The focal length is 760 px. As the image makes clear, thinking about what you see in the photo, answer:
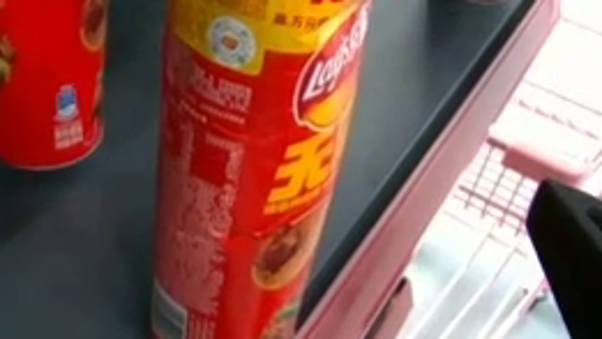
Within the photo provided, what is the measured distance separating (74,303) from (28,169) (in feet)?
0.33

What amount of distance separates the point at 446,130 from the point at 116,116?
0.21 m

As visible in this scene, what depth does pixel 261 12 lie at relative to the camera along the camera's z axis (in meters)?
0.22

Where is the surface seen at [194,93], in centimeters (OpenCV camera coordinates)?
(-3.5, -2.4, 24.1)

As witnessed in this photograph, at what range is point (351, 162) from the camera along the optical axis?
1.484ft

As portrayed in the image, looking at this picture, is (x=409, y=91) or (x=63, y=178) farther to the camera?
(x=409, y=91)

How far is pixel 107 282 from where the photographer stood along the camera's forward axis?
356 millimetres

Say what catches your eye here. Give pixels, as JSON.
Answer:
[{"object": "wire cart", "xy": [557, 109]}]

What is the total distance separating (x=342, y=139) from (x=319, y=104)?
0.104 ft

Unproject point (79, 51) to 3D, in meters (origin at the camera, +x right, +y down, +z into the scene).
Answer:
(-0.107, -0.056, 0.357)

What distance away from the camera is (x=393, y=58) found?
0.55 meters

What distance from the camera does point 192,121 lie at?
0.815 ft

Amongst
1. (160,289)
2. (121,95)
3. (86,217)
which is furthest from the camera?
(121,95)

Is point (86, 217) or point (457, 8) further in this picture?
point (457, 8)

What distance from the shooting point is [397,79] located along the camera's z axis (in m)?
0.53

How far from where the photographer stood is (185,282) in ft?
0.97

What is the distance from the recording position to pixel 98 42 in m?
0.37
